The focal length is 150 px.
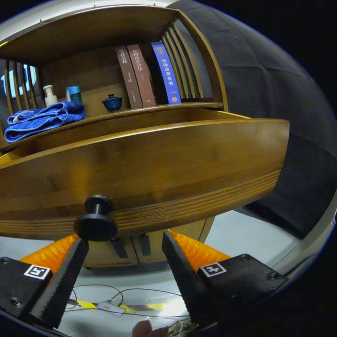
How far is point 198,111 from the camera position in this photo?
29.4 centimetres

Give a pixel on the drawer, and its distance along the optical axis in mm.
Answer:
(121, 173), 112 mm

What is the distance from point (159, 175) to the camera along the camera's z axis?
122mm

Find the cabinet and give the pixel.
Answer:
(103, 56)

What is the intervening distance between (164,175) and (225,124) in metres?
0.072

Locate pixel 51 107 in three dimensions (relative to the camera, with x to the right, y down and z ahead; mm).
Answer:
(-238, -162, 235)

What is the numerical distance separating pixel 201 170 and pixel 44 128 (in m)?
0.304

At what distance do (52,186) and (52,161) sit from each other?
0.026 m

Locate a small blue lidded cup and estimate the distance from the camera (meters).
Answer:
(112,102), 0.429 meters

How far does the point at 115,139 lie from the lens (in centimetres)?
10.0

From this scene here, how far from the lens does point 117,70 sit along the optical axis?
0.466 m

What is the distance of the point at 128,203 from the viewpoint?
0.409 feet

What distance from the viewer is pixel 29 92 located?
0.989 ft

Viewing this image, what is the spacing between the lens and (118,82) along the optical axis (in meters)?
0.488

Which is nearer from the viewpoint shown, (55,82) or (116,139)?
(116,139)

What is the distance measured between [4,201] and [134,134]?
0.516ft

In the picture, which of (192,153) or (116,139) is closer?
(116,139)

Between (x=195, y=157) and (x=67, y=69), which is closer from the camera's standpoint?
(x=195, y=157)

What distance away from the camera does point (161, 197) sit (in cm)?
13.1

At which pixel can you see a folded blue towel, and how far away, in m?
(42, 119), 0.214 m

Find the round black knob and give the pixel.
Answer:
[96,220]

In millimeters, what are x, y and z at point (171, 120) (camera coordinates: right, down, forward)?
(9, -107, 292)
